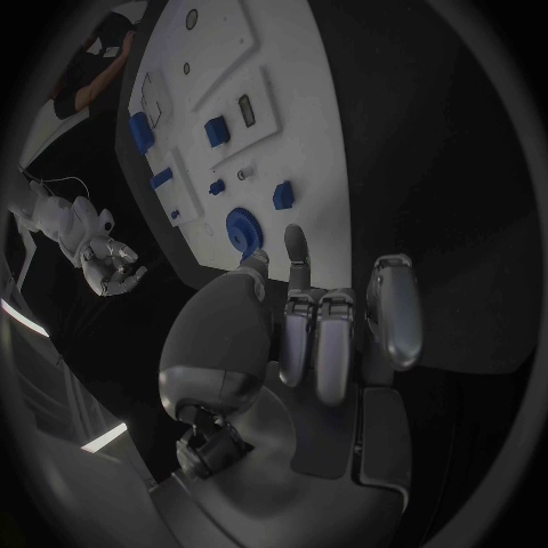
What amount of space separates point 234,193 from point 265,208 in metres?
0.049

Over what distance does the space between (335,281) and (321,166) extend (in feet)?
0.370

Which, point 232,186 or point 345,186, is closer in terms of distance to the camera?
point 345,186

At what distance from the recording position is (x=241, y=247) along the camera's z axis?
22.3 cm

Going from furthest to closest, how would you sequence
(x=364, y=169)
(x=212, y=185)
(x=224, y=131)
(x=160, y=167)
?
(x=160, y=167)
(x=212, y=185)
(x=224, y=131)
(x=364, y=169)

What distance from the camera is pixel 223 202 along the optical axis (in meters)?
0.219

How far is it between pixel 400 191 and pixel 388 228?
1.26 inches

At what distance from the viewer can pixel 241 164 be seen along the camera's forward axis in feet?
0.536

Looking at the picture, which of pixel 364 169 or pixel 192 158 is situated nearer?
pixel 364 169

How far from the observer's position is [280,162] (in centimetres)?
14.0

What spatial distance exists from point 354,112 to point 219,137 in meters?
0.125

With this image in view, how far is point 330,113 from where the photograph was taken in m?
0.092

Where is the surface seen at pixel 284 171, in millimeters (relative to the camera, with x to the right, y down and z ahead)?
(8, -82, 144)

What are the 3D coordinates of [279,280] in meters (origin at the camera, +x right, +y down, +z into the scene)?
(0.004, 0.007, 0.276)

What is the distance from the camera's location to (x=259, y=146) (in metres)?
0.139

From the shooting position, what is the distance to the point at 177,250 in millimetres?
456

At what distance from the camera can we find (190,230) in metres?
0.324

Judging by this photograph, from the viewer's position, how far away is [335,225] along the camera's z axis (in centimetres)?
14.9

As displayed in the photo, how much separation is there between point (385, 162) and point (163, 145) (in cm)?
32.9

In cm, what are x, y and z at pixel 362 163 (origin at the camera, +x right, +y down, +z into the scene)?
(7.2, -7.5, 10.8)

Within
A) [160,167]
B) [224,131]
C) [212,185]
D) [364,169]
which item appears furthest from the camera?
[160,167]

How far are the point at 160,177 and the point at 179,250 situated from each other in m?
0.281
